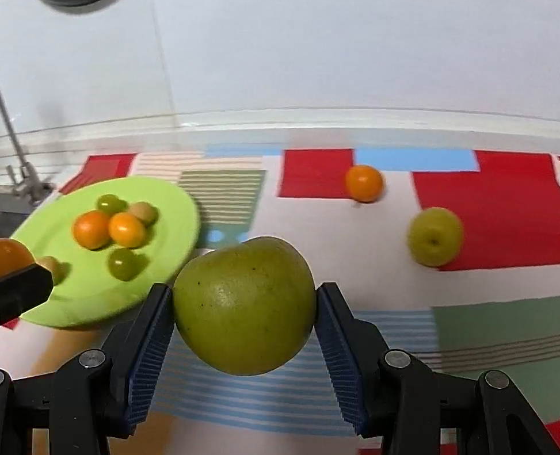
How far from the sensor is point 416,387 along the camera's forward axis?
69 mm

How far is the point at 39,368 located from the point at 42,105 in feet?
1.429

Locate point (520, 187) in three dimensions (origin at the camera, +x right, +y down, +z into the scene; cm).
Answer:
(29.1, -3.9, 35.4)

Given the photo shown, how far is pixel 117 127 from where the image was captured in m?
0.470

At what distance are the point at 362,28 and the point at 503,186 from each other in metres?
0.247

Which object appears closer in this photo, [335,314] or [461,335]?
[335,314]

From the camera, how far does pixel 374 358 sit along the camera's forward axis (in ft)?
0.268

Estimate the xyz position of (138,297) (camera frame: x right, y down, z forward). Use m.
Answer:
(-0.109, 0.056, 0.258)

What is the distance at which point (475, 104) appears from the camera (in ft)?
1.280

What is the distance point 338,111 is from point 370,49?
89mm

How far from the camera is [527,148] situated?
1.280 feet

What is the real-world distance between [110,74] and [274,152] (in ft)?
0.834

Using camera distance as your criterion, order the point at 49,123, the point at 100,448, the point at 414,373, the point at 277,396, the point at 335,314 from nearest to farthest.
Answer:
the point at 100,448 < the point at 414,373 < the point at 335,314 < the point at 277,396 < the point at 49,123

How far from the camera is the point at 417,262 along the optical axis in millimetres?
297

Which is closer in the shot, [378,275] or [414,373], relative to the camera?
[414,373]

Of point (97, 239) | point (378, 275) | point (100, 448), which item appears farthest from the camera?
point (97, 239)

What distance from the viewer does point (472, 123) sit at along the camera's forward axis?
0.397 m

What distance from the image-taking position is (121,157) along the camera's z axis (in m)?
0.463

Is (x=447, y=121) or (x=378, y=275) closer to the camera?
(x=378, y=275)

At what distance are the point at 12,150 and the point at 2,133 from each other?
47mm

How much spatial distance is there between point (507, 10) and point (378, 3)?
0.561 ft

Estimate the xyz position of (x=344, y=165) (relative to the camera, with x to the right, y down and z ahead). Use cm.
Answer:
(7.6, -7.1, 40.8)

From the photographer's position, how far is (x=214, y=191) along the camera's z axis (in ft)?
1.320
